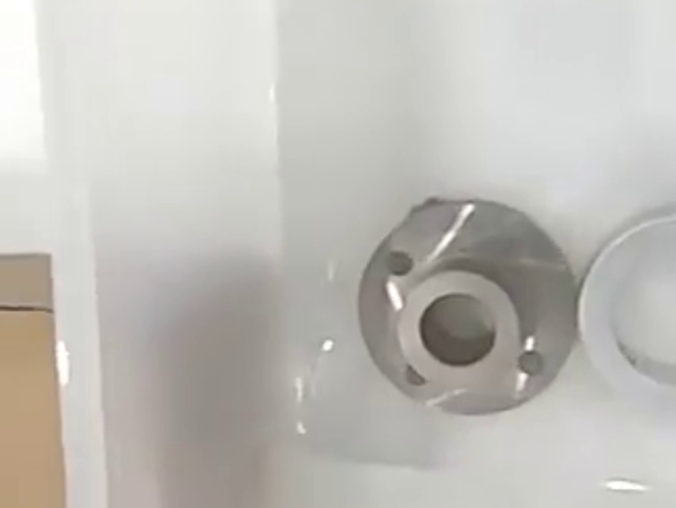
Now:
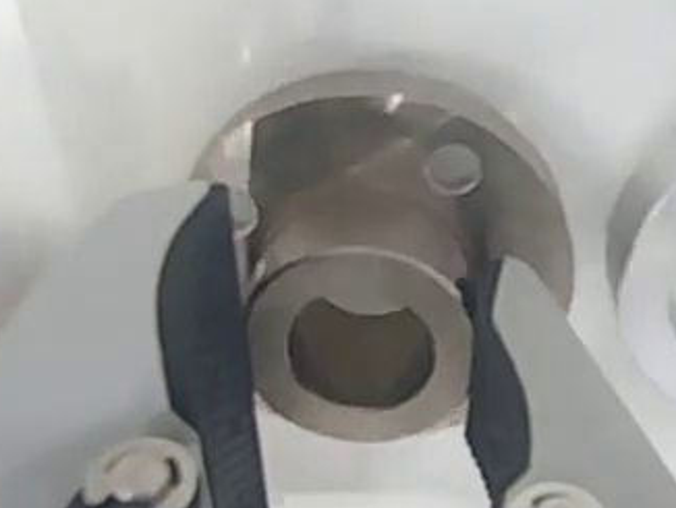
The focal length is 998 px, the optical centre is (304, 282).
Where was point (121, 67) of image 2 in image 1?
[317, 166]
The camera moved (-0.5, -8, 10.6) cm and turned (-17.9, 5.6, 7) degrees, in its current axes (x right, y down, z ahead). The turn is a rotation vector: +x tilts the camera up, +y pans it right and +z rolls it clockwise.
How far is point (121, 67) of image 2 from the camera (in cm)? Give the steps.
Match in image 1: (317, 166)
Lens distortion: small
With the camera's turn undone = (317, 166) rotated by (17.9, -5.6, -7) degrees = (179, -169)
Shift in y = -169 - 67 = -236 px
Pixels from centre = -169 - 282 = -451 px
Depth = (focal length * move down - pixels from centre * move ahead) / shift = (998 * (-8) - (-451) * 10.6) / (-236) = (-7984 - (-4780.6)) / (-236) = -3203.4 / (-236) = 13.6 cm
